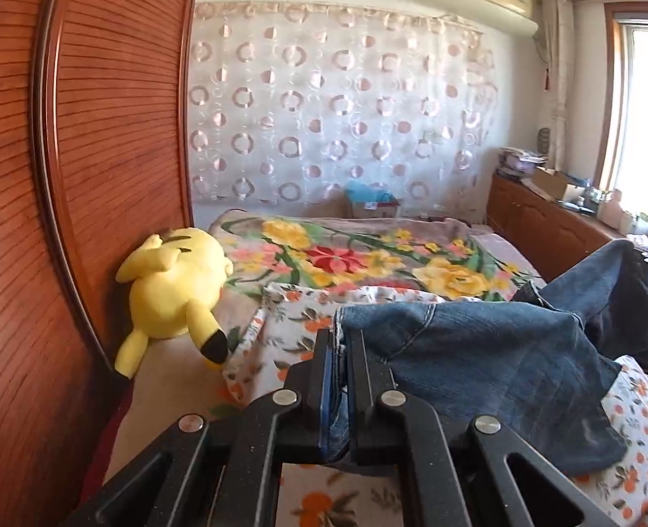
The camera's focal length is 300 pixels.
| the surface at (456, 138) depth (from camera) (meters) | 1.87 |
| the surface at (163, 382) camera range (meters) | 0.52 |
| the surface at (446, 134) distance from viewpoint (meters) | 1.86 |
